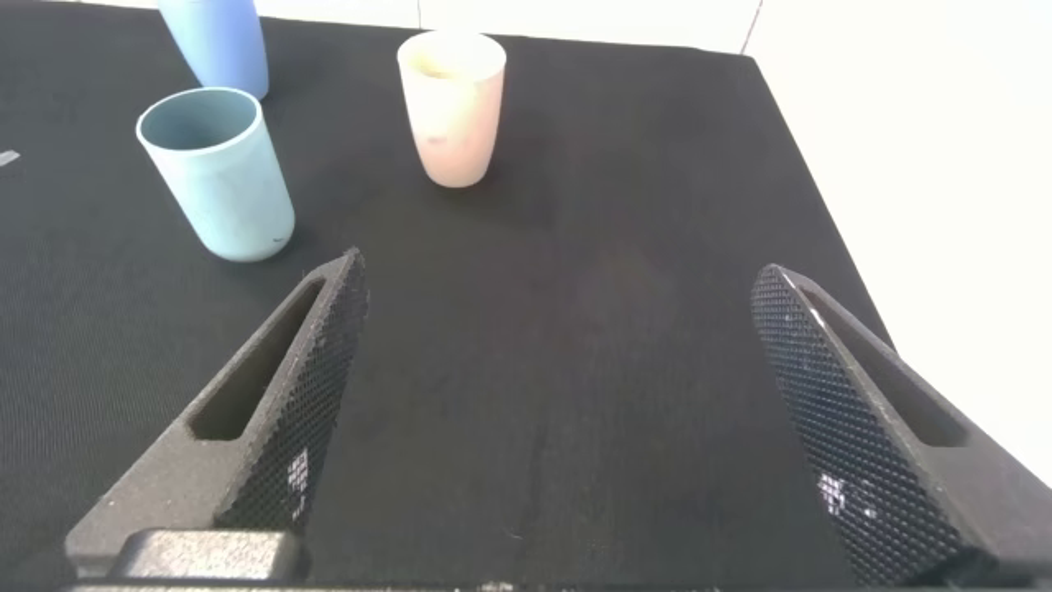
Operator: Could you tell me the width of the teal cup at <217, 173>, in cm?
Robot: 7.1
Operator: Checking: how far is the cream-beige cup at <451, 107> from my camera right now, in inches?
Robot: 15.1
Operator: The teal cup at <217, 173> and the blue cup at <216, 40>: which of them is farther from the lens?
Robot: blue cup
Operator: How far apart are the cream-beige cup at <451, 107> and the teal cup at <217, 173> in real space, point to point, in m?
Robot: 0.160
